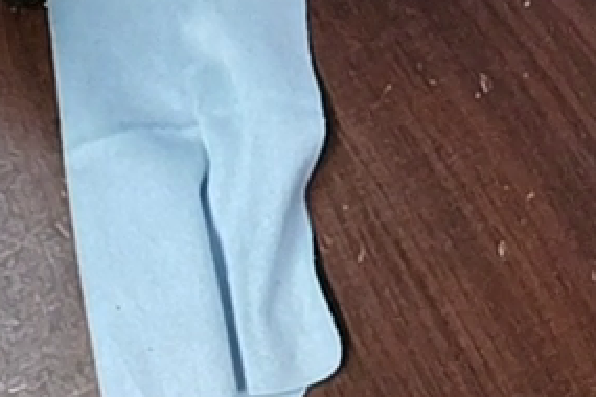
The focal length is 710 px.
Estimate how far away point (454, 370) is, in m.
0.167
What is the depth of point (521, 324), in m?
0.169
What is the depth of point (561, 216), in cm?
17.5
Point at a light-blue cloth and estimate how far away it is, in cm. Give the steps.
Position in the image: (193, 113)
Endpoints: (70, 188), (317, 160)
Size in the image = √((317 - 70)² + (188 - 160)²) = 249 px
Physical size ≈ 6.4 cm
Distance = focal length × physical size / size in the image = 710 × 6.4 / 249 = 18.2 cm
